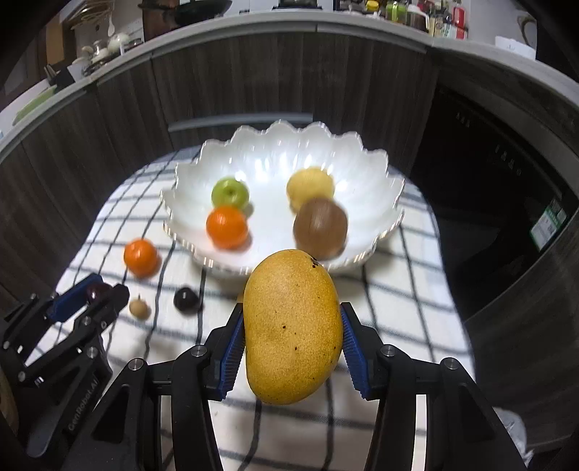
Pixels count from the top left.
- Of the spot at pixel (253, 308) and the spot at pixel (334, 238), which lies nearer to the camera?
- The spot at pixel (253, 308)
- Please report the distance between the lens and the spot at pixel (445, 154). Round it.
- 0.51 m
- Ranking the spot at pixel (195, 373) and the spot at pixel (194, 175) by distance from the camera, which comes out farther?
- The spot at pixel (194, 175)
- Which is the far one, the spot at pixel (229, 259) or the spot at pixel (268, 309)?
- The spot at pixel (229, 259)
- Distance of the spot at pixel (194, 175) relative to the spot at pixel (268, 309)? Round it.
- 0.26 m
